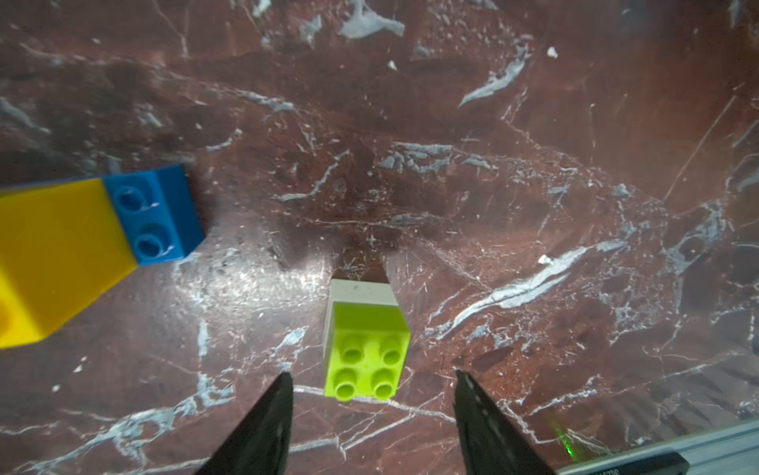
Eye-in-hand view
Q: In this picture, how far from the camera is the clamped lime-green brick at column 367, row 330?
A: approx. 4.2 inches
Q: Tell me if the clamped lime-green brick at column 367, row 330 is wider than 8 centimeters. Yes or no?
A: no
